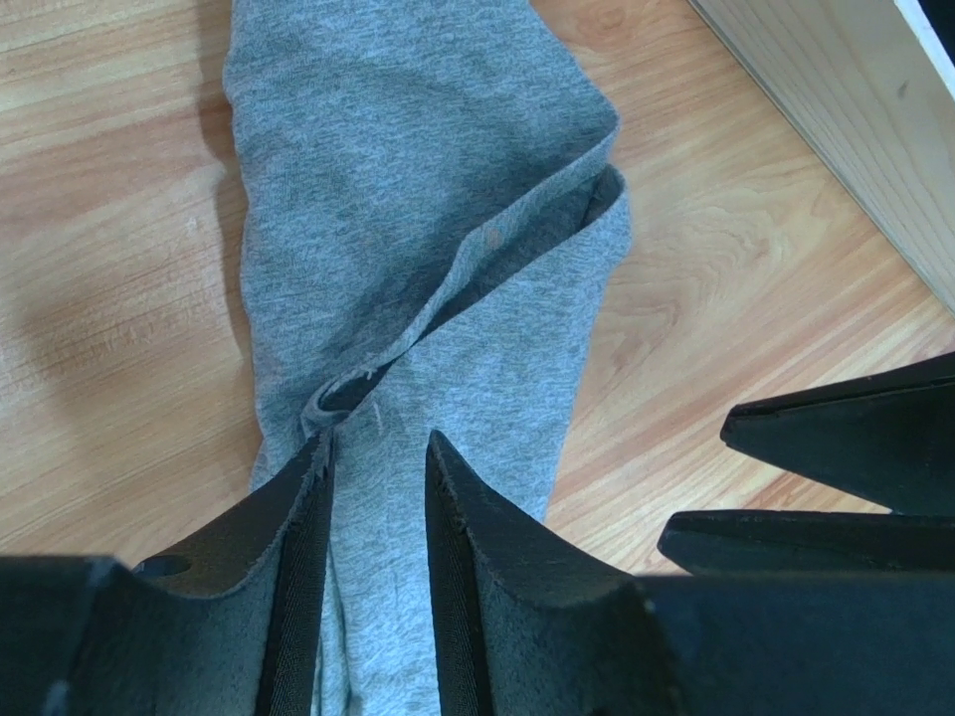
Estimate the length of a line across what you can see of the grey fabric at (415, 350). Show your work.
Real size ≈ 8.7 cm
Edge pixels: (254, 362), (588, 338)
Size in the image = √((588 − 254)² + (362 − 338)²) = 335 px
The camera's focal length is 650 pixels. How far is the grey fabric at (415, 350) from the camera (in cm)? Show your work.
Depth = focal length × real size ÷ size in the image = 650 × 8.7 ÷ 335 = 16.9 cm
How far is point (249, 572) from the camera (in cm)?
6.9
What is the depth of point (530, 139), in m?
0.162
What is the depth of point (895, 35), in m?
0.174
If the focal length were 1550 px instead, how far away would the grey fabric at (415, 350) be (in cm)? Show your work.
Depth = focal length × real size ÷ size in the image = 1550 × 8.7 ÷ 335 = 40.3 cm
